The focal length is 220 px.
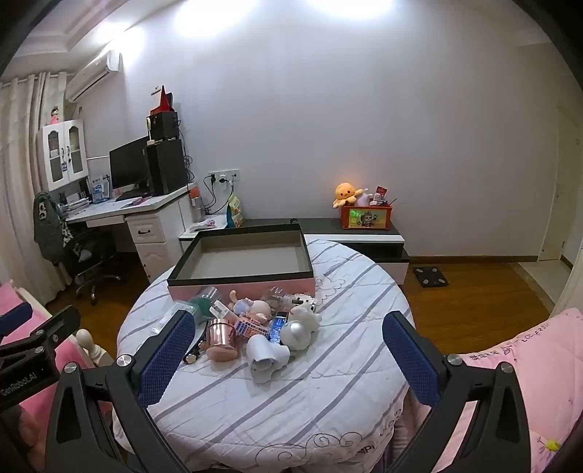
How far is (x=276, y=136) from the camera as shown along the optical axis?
1402 mm

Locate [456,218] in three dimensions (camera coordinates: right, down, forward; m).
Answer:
(1.413, -0.260, 1.478)

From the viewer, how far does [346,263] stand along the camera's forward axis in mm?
504

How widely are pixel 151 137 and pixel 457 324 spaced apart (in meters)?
2.34

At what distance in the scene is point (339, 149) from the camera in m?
1.40

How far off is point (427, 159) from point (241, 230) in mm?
1500

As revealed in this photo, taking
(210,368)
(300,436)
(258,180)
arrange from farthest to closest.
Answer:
(258,180) > (210,368) > (300,436)

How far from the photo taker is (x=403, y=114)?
1205 millimetres

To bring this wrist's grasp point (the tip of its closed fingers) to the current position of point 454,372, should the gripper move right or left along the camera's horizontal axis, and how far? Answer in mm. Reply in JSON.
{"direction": "right", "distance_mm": 56}

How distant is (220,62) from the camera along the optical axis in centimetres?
115.0

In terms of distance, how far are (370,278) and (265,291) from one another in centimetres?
22.1

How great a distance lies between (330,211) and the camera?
1604mm

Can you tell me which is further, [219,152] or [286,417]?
[219,152]

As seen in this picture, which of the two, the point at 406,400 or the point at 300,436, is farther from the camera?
the point at 406,400

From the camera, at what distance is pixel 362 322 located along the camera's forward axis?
341 millimetres

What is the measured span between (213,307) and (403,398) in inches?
12.34

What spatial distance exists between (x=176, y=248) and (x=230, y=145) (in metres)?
0.81

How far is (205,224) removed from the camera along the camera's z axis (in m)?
1.51

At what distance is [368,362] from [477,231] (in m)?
2.04

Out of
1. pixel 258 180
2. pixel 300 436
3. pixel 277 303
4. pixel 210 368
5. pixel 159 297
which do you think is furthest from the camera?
pixel 258 180

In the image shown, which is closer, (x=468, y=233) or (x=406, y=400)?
(x=406, y=400)

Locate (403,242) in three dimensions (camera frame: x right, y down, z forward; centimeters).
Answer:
(71.0, -4.5, 124.4)

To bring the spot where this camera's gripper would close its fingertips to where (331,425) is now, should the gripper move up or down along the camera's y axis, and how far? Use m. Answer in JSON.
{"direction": "down", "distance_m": 0.167}

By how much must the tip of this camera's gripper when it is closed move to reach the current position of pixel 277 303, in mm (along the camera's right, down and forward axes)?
(-16, 53, 236)

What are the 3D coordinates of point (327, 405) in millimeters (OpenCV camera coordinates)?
(49, 188, 222)

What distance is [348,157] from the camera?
4.638 feet

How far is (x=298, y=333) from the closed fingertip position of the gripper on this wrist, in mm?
186
